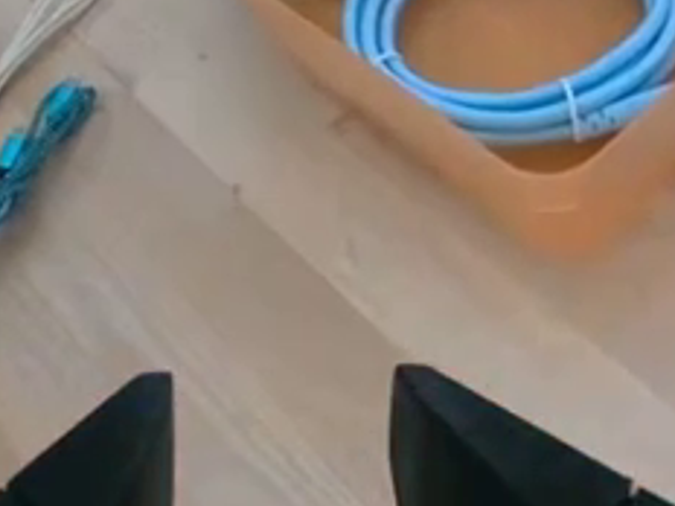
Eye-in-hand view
Let me check the distance from the point at (365, 446) to the point at (368, 266). Measure in metres. Answer in JSON. -> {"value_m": 0.072}
From the point at (452, 178), how far is the point at (53, 431)? Measure in metres. Answer in JSON. -> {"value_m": 0.186}
what depth is the point at (400, 4) at
Measure in metres. Answer in JSON. -> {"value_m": 0.412}
